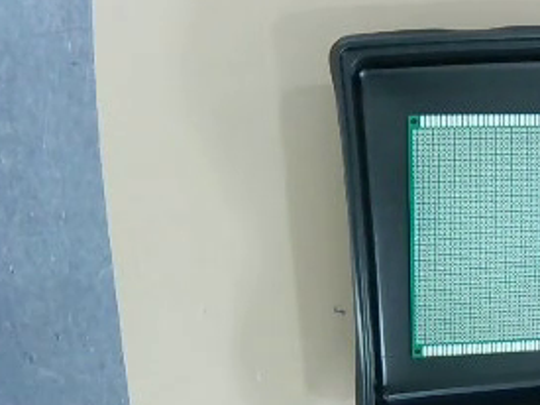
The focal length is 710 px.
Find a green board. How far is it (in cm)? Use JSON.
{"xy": [489, 173], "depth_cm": 33.0}
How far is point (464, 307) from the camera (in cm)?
34.7
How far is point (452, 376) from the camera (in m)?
0.356
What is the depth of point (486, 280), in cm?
34.4
